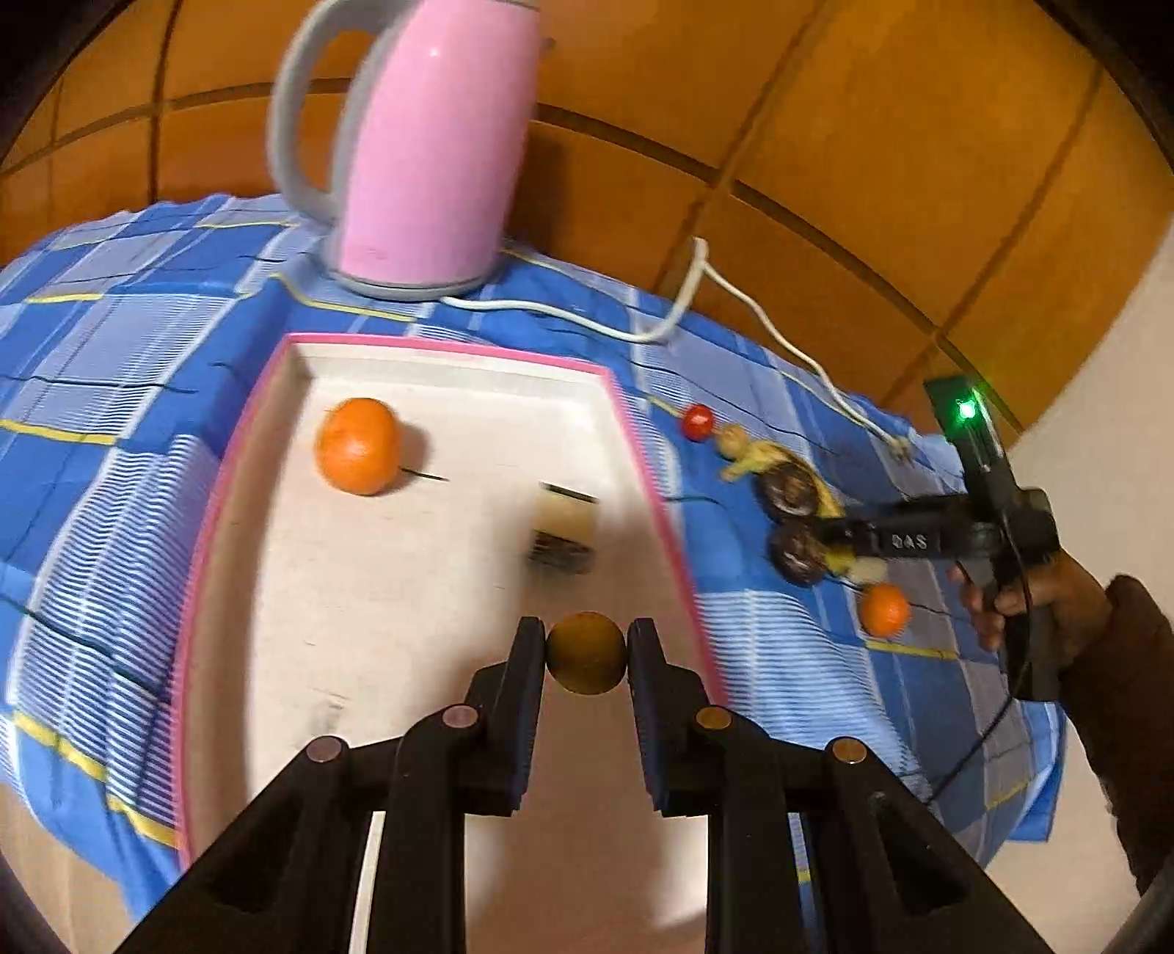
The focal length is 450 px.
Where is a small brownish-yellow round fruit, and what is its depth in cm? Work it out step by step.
Location: (587, 651)
Edge pixels: (587, 611), (587, 696)
Apparent span = 696 - 611 = 85 px
Physical span ≈ 2.3 cm
Depth = focal length × physical span / apparent span = 450 × 2.3 / 85 = 12.2 cm
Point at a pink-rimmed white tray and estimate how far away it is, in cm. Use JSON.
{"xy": [220, 514], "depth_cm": 12.8}
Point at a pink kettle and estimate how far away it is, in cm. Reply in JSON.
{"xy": [433, 147], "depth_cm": 20.1}
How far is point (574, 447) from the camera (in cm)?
25.0
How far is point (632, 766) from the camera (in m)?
0.15
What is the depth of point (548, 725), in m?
0.15
